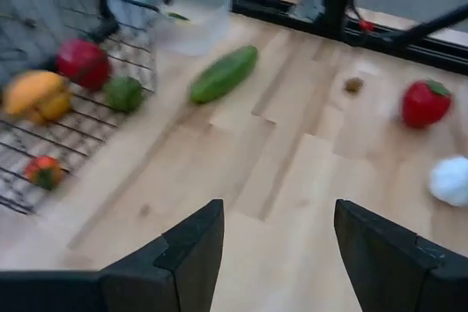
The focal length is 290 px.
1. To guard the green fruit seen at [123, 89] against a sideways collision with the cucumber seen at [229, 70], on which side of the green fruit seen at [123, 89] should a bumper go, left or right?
right
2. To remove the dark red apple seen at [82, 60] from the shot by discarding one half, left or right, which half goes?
left
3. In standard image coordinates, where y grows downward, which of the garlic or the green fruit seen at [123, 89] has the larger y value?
the garlic
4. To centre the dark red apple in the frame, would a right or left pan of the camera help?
left
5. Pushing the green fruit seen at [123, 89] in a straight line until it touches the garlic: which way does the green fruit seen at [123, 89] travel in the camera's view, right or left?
right
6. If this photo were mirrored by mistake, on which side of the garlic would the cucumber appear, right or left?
right
